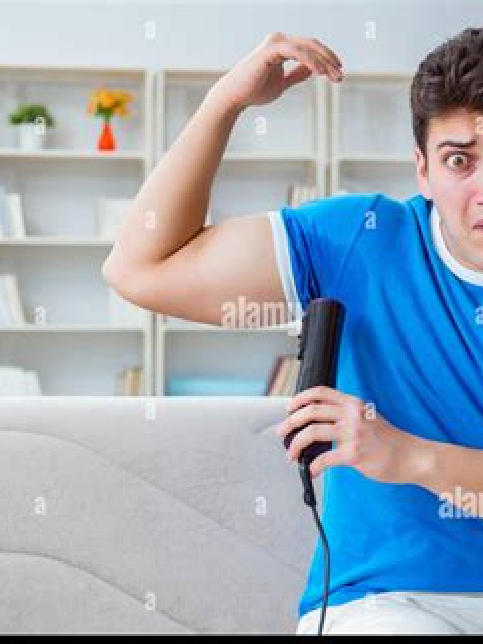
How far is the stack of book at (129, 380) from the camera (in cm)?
464.5
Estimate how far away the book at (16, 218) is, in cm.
456.6
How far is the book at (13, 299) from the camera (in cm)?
456.6
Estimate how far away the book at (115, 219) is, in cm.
468.0
